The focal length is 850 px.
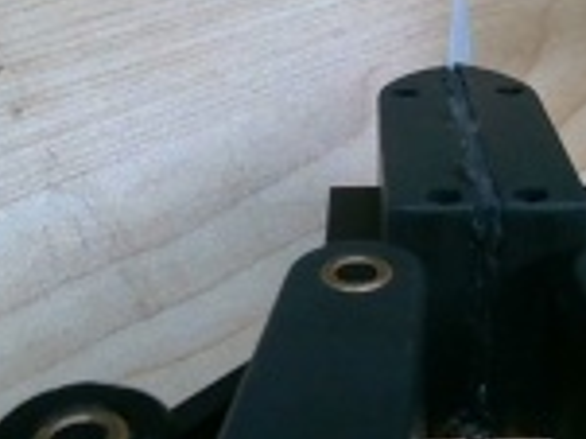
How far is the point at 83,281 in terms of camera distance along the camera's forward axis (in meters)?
0.155

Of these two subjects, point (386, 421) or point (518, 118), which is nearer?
point (386, 421)

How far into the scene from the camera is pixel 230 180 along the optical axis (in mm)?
166

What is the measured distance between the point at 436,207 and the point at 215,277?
7.7cm

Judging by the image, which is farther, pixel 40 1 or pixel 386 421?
pixel 40 1

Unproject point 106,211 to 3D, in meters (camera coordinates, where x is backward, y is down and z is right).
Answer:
(-0.160, -0.002, -0.034)

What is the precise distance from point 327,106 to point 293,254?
0.034 metres

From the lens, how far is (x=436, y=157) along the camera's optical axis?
3.85 inches

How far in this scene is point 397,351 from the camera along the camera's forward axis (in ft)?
0.226

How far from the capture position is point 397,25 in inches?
7.38

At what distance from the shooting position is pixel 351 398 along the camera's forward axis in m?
0.064

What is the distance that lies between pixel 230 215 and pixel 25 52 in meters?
0.052

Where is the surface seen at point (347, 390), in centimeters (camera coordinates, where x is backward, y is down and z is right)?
(-6.5, 1.3, 0.4)

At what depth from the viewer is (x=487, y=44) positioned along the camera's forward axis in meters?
0.189

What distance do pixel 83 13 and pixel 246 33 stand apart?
33mm

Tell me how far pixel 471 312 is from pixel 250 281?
0.076 m

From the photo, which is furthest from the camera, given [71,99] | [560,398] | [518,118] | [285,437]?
[71,99]

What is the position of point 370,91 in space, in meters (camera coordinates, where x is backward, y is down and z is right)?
(-0.179, -0.028, 0.017)

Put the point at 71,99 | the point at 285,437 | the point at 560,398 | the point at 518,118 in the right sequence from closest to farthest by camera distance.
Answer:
the point at 285,437 → the point at 560,398 → the point at 518,118 → the point at 71,99

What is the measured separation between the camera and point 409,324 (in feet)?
0.237

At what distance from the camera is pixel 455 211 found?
0.285 feet

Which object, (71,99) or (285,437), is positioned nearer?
(285,437)
